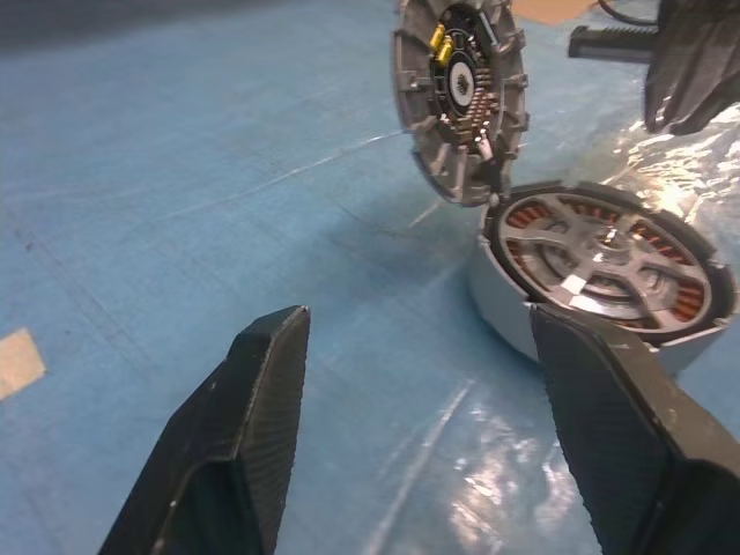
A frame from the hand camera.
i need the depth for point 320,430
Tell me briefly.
From where the picture was taken, point 320,430 is about 14.3 centimeters away.
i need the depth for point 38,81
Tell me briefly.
From where the picture was taken, point 38,81 is about 28.9 centimeters away.
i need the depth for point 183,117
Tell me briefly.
From where the picture was taken, point 183,117 is about 27.0 centimeters away.
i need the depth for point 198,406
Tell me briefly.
From where the picture was taken, point 198,406 is about 6.9 centimeters away.
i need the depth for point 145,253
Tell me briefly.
From where the picture was taken, point 145,253 is about 18.6 centimeters away.
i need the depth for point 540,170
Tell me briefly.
From where the picture was taken, point 540,170 is about 26.0 centimeters away.
